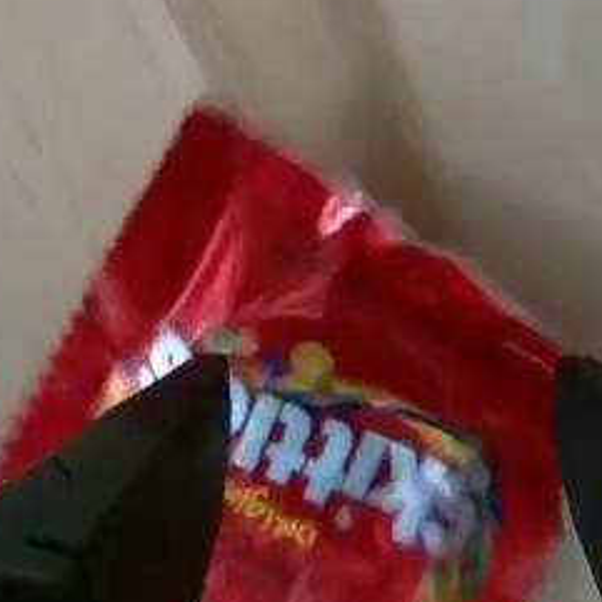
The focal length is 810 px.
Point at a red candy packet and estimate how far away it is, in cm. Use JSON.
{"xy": [390, 513], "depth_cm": 11.4}
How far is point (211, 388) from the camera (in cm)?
9.4
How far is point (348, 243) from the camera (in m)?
0.11
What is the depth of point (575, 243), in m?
0.12
